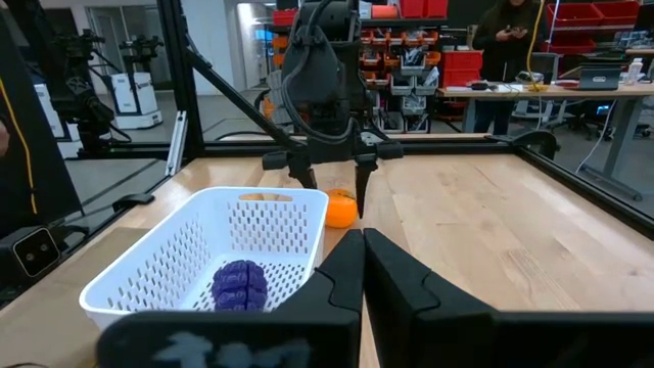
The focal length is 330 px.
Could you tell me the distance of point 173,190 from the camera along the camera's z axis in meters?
0.58

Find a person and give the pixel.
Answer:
[519, 39]

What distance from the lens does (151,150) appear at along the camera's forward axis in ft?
2.49

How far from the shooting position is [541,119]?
9.791ft

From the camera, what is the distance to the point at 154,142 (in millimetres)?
787

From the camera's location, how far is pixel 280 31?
238.0 centimetres

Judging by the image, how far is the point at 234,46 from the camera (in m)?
4.65

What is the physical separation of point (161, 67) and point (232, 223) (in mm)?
4619

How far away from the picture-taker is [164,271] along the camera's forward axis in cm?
29.5

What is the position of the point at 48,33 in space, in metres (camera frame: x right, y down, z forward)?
(-0.531, -0.289, 0.619)

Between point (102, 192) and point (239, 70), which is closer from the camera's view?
point (102, 192)

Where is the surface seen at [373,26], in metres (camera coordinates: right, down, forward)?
(0.284, -0.988, 2.032)

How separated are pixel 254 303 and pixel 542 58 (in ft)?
10.51

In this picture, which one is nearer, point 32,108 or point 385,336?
point 385,336

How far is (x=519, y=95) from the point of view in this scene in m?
2.06

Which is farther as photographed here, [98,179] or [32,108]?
[98,179]

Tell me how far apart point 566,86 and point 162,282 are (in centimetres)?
270.0

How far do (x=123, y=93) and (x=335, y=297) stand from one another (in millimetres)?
4129
